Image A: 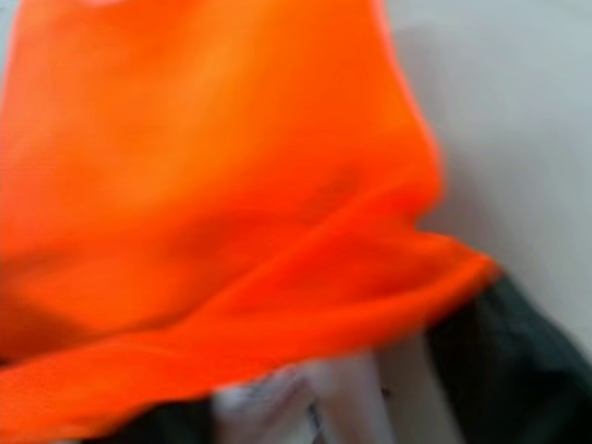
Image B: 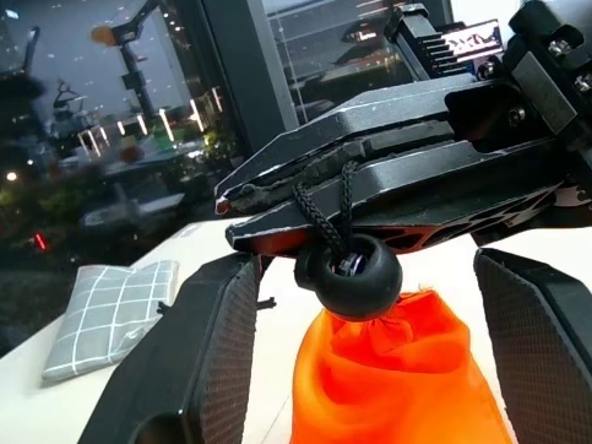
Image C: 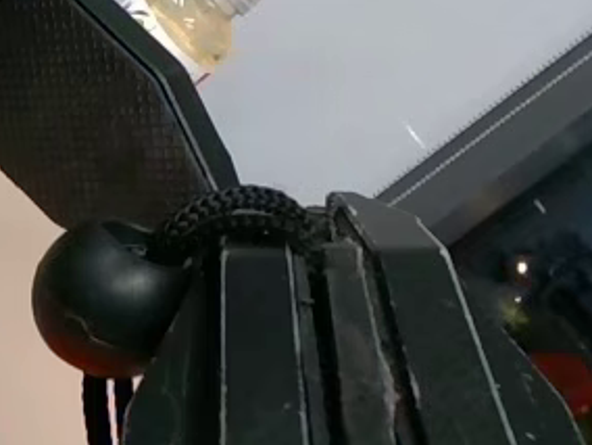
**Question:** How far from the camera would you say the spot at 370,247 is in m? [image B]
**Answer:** 0.088 m

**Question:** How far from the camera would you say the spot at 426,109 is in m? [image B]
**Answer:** 0.103 m

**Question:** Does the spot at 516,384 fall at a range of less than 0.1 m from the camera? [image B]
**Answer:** Yes

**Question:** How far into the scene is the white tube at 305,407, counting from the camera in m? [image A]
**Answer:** 0.076 m

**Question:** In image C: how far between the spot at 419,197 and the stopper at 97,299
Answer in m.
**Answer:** 0.695 m

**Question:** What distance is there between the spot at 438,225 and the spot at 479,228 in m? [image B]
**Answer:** 0.037 m

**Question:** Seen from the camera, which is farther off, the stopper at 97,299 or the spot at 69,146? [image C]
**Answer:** The spot at 69,146

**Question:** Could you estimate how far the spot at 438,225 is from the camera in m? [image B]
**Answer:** 0.095 m

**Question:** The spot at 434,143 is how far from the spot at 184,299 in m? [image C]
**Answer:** 0.731 m

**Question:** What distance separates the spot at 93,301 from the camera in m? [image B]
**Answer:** 0.567 m

